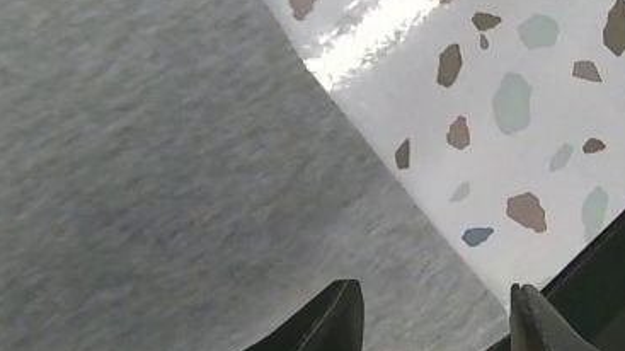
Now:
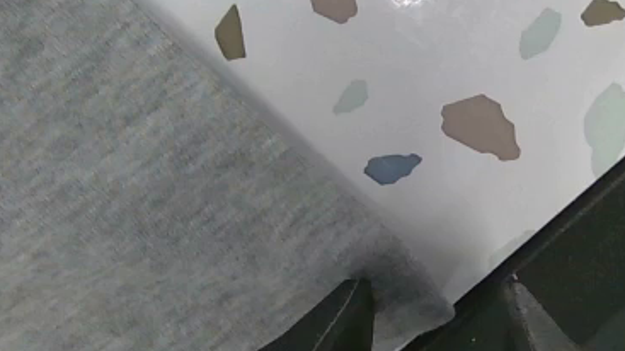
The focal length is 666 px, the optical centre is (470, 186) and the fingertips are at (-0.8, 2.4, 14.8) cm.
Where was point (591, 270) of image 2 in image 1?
[584, 303]
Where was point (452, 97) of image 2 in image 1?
[512, 193]
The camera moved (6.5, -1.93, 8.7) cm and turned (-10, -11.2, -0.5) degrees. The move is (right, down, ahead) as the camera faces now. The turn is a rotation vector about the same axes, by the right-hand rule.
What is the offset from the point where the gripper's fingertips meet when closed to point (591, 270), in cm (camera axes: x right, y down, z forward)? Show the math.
Same point in image 1: (584, 303)
Lens distortion: small
With the camera's turn undone = (584, 303) rotated by (10, 11.2, 0.5) degrees = (721, 190)
Parallax in x = 721 - 591 = 130 px
Pixels from centre = 721 - 470 = 251 px
Depth = (focal length * move right - pixels from centre * move ahead) / parallax = (666 * 6.5 - 251 * 8.7) / 130 = (4329 - 2183.7) / 130 = 2145.3 / 130 = 16.5 cm
Right of the camera = (x - centre x) * depth / focal length = (591 - 470) * 16.5 / 666 = 3.0 cm
Down from the camera = (y - centre y) * depth / focal length = (270 - 186) * 16.5 / 666 = 2.1 cm
Offset = (right, down, depth) - fingertips = (3.0, 2.1, 16.5) - (-0.8, 2.4, 14.8) = (3.8, -0.3, 1.7) cm
Would the fingertips close on that exact spot? maybe
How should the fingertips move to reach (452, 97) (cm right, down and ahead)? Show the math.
Same point in image 1: (512, 193)
Lens distortion: small
With the camera's turn undone = (512, 193) rotated by (10, 11.2, 0.5) degrees = (648, 75)
Parallax in x = 648 - 452 = 196 px
Pixels from centre = 648 - 470 = 178 px
Depth = (focal length * move right - pixels from centre * move ahead) / parallax = (666 * 6.5 - 178 * 8.7) / 196 = (4329 - 1548.6) / 196 = 2780.4 / 196 = 14.2 cm
Right of the camera = (x - centre x) * depth / focal length = (452 - 470) * 14.2 / 666 = -0.4 cm
Down from the camera = (y - centre y) * depth / focal length = (97 - 186) * 14.2 / 666 = -1.9 cm
Offset = (right, down, depth) - fingertips = (-0.4, -1.9, 14.2) - (-0.8, 2.4, 14.8) = (0.4, -4.3, -0.6) cm
Would the fingertips close on that exact spot? no
